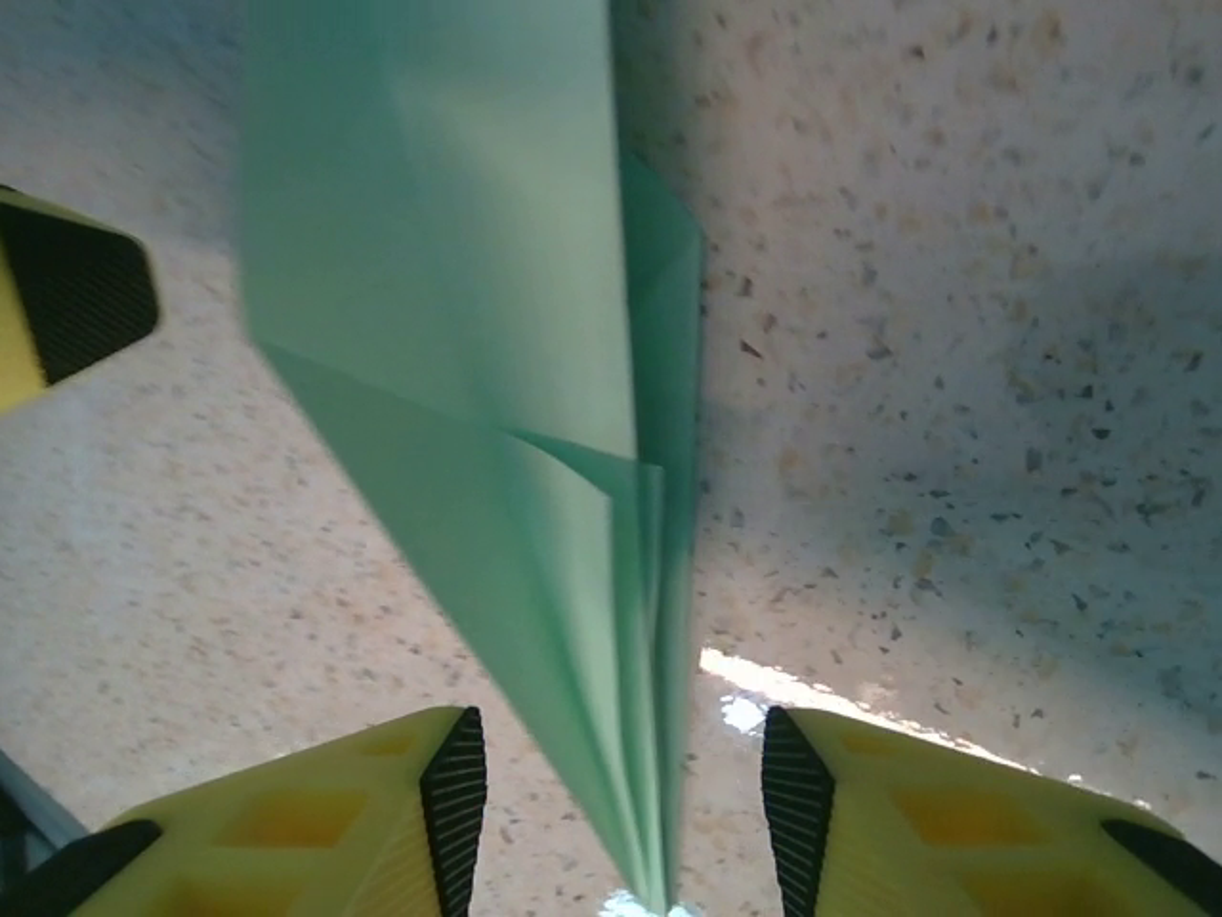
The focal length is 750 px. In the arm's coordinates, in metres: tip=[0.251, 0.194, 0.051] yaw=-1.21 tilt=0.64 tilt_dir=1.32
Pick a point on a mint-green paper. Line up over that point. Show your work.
Mint-green paper: at (472, 285)
Going straight down, the gripper lands at: (757, 637)
Offset right in the image ~ -0.053 m
Offset up in the image ~ 0.063 m
Image right, in the arm's axes = (cos(yaw), sin(yaw)) = (cos(-1.21), sin(-1.21)) = (0.353, -0.936)
Image up, in the arm's axes = (-sin(yaw), cos(yaw)) = (0.936, 0.353)
Move = offset right * image right + offset up * image up = -0.053 * (0.353, -0.936) + 0.063 * (0.936, 0.353) = (0.040, 0.072) m
Goal = tip + move = (0.251, 0.194) + (0.040, 0.072) = (0.291, 0.266) m
Distance to move = sqrt(0.040**2 + 0.072**2) = 0.082 m
Lined up before moving (within 0.02 m)? 0.082 >= 0.02, so no
